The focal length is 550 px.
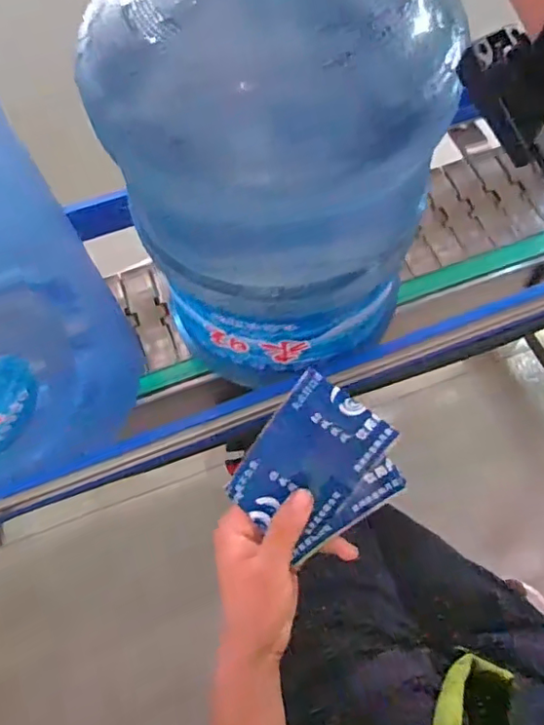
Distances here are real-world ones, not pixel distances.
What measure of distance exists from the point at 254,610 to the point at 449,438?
1268 mm

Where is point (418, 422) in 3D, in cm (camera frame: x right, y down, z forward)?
(41.3, 16.9, 155.3)

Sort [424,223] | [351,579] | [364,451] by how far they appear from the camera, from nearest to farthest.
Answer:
[364,451], [351,579], [424,223]

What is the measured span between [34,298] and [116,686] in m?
1.35

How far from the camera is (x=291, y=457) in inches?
14.99

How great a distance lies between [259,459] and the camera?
377 mm

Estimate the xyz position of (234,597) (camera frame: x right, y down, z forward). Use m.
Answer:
(-0.025, 0.154, 0.361)

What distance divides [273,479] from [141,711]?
4.502 ft

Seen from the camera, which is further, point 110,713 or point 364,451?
point 110,713

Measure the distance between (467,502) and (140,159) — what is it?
4.596ft

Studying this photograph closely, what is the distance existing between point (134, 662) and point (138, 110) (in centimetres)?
148.0

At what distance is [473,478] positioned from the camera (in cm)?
150.7

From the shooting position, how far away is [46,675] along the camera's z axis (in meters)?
1.37

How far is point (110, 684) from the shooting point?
4.676ft

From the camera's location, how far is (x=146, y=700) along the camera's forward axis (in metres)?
1.44

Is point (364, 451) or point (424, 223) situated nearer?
point (364, 451)

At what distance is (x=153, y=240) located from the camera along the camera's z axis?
1.498 feet

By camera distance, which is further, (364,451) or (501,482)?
(501,482)

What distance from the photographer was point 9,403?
0.43 m

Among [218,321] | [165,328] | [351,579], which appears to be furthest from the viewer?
[165,328]

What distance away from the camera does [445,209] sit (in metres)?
0.75

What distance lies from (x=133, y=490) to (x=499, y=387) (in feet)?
3.40

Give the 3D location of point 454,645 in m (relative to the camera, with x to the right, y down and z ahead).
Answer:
(0.186, 0.288, 0.561)
